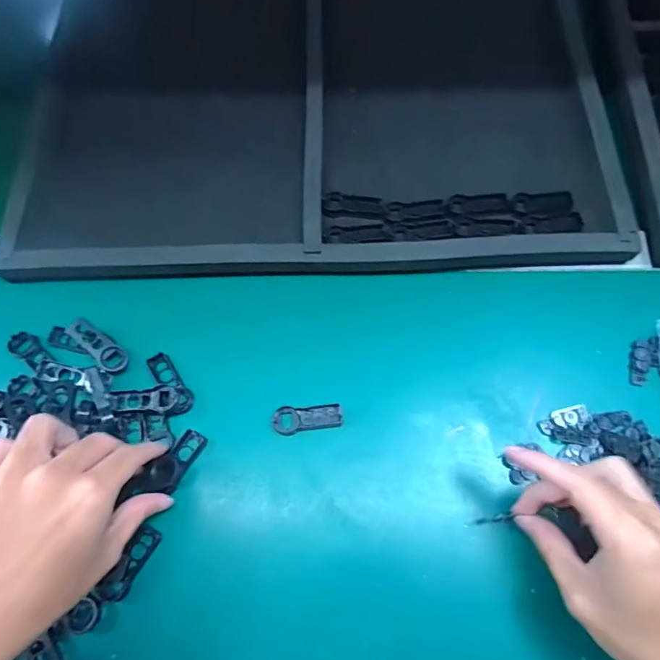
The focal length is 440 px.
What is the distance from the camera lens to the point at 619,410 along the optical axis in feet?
1.115

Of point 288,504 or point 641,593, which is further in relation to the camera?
point 288,504

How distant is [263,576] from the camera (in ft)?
1.006

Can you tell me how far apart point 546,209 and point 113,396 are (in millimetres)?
399

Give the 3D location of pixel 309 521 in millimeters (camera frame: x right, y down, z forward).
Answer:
(-16, 146, 318)

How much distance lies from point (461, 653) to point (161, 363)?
1.032 feet

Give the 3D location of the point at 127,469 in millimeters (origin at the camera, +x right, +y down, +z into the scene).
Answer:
(-128, 90, 273)

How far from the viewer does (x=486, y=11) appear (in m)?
0.519

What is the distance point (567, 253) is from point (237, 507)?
345 mm

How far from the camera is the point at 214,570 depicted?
1.012 ft

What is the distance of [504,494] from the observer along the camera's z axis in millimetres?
320

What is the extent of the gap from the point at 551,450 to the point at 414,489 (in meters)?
0.111

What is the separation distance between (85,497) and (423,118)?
45.1 centimetres

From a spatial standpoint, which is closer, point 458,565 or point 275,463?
point 458,565

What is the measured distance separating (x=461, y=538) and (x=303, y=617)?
0.417 ft

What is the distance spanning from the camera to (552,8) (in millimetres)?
509

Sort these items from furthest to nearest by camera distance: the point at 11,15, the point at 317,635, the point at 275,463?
the point at 11,15 > the point at 275,463 > the point at 317,635

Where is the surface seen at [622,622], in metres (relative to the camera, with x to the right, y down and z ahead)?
(0.158, 0.158, 0.219)

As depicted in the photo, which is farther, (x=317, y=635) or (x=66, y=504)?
(x=317, y=635)

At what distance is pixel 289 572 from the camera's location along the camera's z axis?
306mm

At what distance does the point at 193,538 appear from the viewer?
31.5 centimetres

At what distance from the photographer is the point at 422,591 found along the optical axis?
0.295 metres

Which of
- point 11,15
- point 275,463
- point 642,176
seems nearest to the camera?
point 275,463
